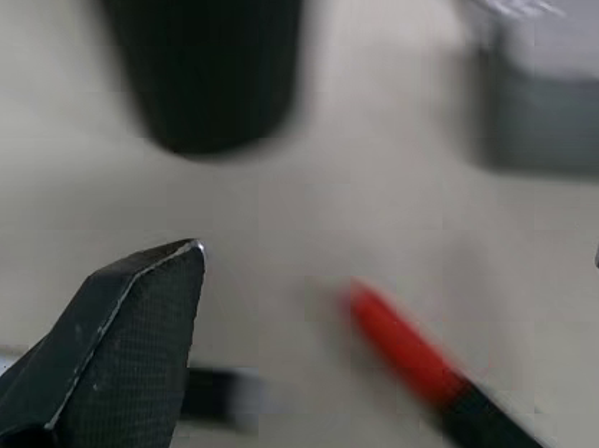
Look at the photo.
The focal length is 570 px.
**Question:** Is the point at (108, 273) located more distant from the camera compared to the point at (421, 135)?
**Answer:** no

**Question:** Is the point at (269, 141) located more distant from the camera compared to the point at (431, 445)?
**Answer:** yes

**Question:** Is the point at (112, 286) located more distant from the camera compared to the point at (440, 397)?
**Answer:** no

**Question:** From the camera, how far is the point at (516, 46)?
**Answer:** 16.9 cm

